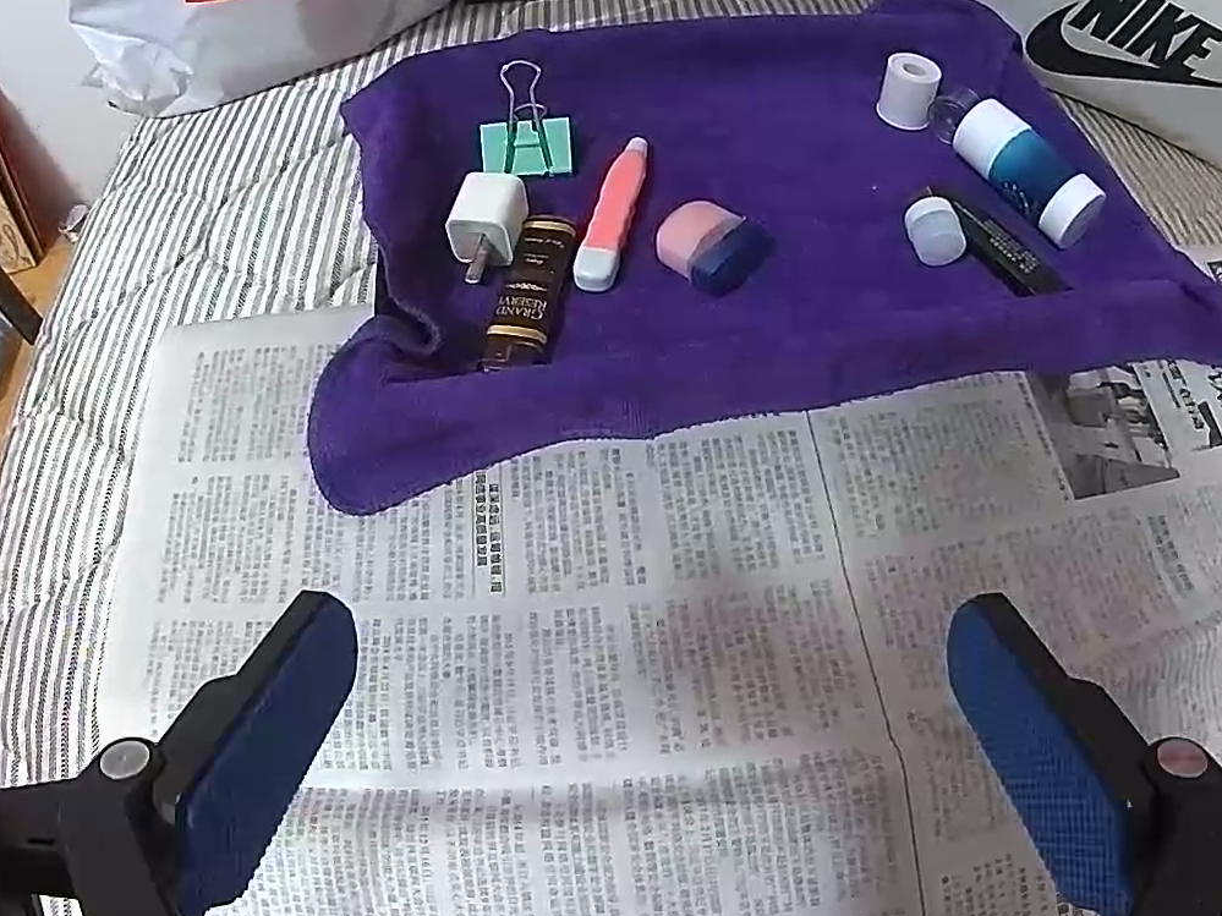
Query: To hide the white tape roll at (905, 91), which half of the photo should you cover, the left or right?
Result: Right
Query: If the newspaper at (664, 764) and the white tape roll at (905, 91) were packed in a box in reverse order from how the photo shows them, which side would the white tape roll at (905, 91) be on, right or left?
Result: Left
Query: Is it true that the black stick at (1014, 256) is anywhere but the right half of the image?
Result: No
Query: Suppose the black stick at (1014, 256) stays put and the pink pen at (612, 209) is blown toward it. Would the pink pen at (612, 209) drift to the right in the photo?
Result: Yes
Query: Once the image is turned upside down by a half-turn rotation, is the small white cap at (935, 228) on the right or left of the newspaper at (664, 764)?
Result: Left
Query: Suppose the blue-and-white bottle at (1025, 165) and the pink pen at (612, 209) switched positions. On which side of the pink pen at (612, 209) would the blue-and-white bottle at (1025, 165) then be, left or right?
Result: Left
